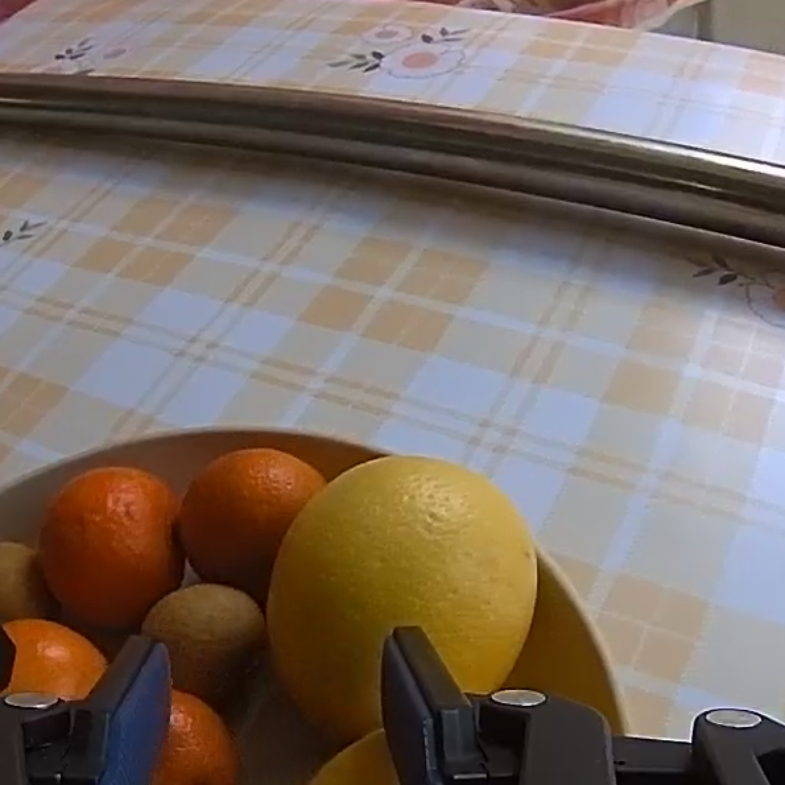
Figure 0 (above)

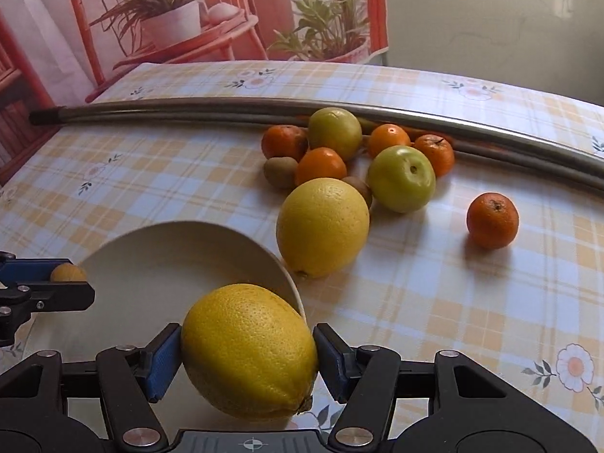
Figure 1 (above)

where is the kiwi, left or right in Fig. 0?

Left

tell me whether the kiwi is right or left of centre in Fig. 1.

Left

